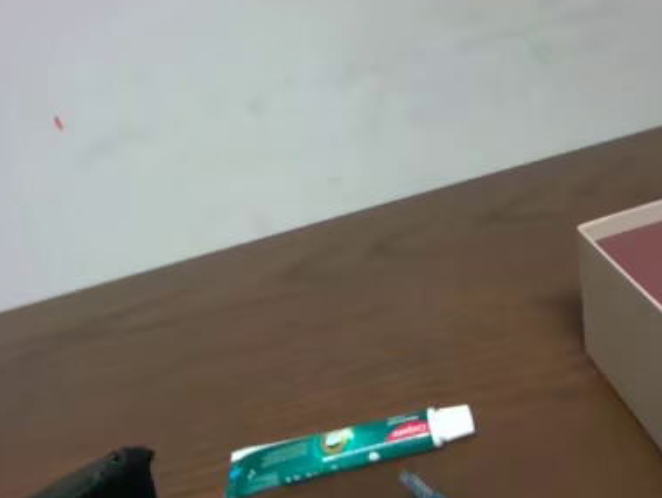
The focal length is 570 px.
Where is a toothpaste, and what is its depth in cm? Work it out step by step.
Pixel: (289, 462)
Edges: (229, 476), (470, 415)
Span in the image = sqrt((470 - 229)^2 + (476 - 415)^2) = 249 px
Physical span: about 14.3 cm
Distance from the camera = focal length * physical span / span in the image = 570 * 14.3 / 249 = 32.7 cm
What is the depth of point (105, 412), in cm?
40.8
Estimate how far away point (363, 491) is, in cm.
30.5
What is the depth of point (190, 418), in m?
0.385
